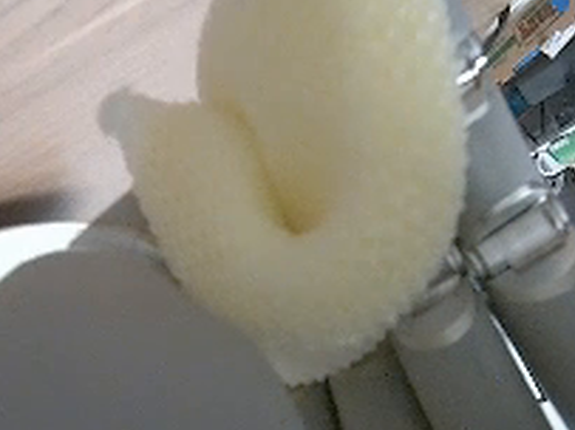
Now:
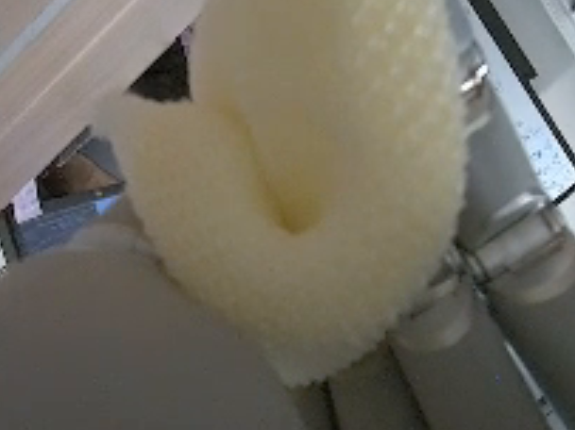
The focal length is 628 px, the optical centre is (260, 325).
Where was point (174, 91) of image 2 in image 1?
hidden
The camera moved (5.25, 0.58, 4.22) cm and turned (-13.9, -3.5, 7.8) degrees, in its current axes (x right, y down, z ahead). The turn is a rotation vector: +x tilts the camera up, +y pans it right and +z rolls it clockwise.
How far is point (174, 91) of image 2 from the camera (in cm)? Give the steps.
In image 1: hidden, so can't triangulate
Depth by eye: about 162.4 cm
